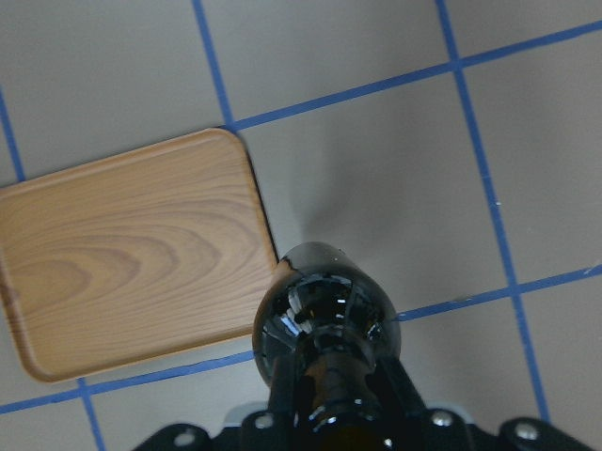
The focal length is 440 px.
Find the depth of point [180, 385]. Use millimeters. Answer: about 484 millimeters
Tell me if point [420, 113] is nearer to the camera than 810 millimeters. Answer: yes
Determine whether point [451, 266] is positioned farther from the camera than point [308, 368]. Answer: yes
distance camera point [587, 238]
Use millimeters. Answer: about 449 millimeters
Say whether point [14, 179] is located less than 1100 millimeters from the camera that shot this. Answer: yes
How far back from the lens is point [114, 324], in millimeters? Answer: about 482 millimeters
